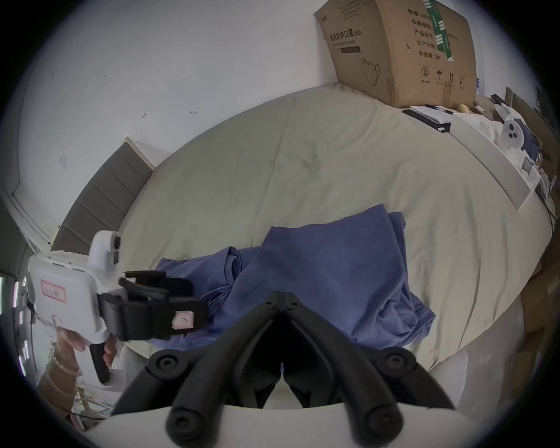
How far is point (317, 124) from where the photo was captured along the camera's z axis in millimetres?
412

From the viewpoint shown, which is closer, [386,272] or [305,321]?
[305,321]

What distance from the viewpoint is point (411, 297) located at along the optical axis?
12.6 centimetres

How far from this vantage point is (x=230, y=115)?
0.883 metres

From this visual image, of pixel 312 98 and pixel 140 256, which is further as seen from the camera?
pixel 312 98

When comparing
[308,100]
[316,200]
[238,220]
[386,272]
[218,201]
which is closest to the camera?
[386,272]

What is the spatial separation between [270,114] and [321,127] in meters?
0.331

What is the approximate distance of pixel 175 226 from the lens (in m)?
0.373

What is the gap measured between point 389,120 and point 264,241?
1.475 feet

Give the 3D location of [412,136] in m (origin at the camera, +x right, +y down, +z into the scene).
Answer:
(0.309, -0.205, 0.268)

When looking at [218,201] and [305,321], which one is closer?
[305,321]

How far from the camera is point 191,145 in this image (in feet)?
2.751

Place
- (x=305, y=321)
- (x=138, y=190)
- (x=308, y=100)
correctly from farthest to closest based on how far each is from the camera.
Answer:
(x=138, y=190), (x=308, y=100), (x=305, y=321)

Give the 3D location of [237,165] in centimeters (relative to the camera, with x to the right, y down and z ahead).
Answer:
(-11.3, -15.8, 42.0)

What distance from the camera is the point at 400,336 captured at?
11.0 centimetres

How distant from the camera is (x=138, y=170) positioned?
896mm

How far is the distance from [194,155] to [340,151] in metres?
0.655

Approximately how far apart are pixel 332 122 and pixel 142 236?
0.692m

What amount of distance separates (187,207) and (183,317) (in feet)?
1.107

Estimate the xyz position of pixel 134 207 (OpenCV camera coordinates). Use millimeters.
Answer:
(-823, -97, 702)

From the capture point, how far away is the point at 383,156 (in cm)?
26.4

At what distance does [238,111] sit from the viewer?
34.12 inches

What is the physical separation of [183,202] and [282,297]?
1.483 ft
